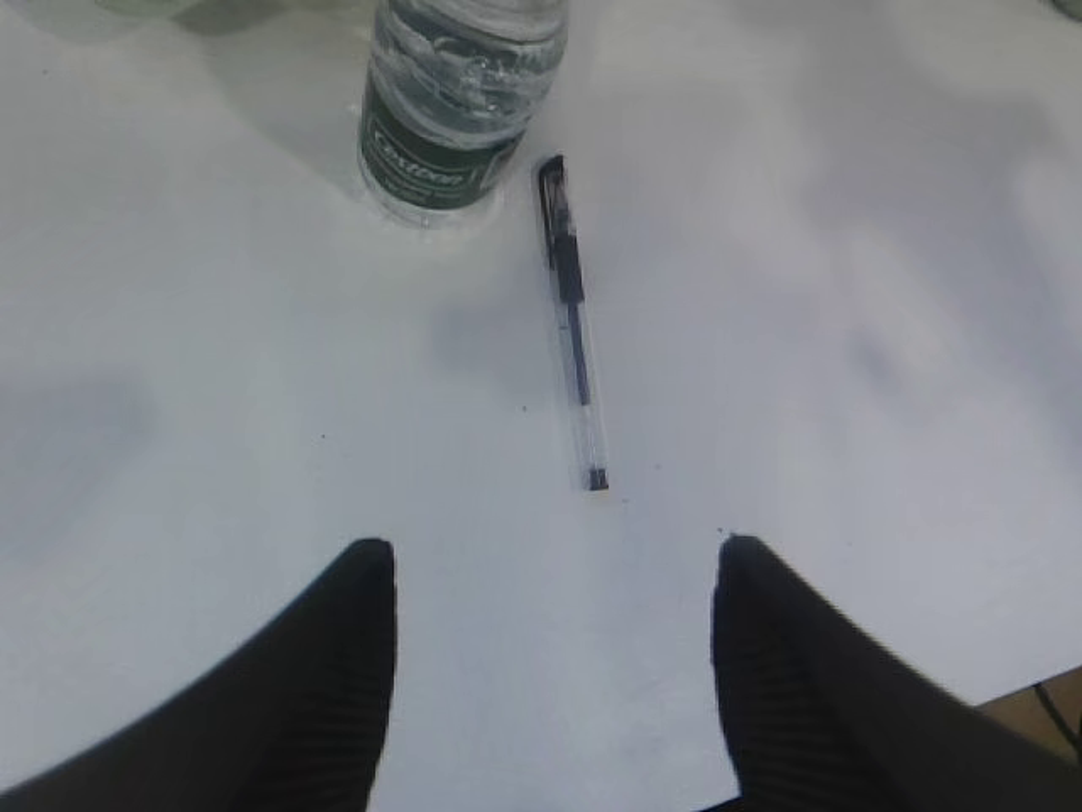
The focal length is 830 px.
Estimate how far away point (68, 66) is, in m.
0.333
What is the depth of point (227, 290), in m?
0.333
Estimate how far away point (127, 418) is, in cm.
31.4
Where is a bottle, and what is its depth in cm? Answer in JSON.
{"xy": [448, 93], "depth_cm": 26.3}
